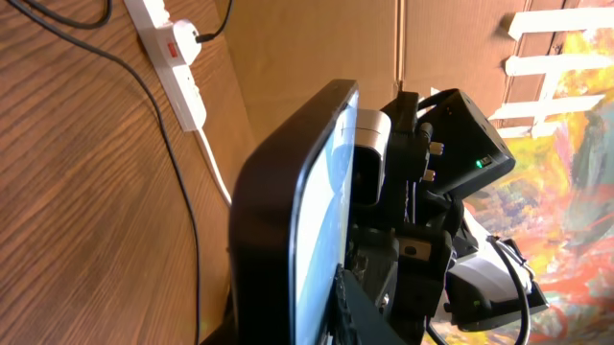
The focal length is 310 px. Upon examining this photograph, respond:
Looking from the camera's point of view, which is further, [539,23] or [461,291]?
[539,23]

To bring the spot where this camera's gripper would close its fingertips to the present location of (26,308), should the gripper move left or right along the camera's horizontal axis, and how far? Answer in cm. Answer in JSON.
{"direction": "left", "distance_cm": 18.7}

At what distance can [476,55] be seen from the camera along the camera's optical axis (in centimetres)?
81.6

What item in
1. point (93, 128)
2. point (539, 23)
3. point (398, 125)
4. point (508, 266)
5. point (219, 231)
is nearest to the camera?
point (398, 125)

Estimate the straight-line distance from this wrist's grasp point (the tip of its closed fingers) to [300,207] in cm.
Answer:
5.6

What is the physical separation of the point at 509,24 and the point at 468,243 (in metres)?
0.742

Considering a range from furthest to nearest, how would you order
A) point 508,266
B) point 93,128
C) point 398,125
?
point 508,266 > point 93,128 > point 398,125

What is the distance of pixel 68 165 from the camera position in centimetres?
25.4

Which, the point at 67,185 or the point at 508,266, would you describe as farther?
the point at 508,266

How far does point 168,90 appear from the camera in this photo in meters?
0.430

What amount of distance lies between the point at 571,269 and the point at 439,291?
1742 mm

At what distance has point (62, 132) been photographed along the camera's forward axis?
25.3cm

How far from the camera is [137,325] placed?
0.311 meters

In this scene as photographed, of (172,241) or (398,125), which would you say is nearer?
(398,125)

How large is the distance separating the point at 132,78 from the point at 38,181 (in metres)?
0.178

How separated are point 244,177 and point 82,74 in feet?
1.047

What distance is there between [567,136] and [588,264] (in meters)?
0.794

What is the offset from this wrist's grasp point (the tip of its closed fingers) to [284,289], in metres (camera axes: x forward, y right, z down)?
(-0.048, -0.003, -0.016)

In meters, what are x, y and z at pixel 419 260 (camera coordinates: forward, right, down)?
(0.165, 0.059, 0.046)

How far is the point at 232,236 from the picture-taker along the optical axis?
4.6 centimetres

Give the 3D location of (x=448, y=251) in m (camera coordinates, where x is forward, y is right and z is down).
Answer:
(0.163, 0.074, 0.041)

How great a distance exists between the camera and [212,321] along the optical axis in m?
0.478

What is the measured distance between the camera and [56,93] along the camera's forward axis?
25.2 centimetres

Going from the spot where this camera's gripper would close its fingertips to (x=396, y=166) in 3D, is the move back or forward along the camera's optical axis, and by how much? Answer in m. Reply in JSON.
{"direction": "forward", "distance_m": 0.043}

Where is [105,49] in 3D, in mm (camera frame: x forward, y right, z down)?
(318, -209, -128)

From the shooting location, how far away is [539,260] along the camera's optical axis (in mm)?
1382

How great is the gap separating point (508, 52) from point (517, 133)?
283 mm
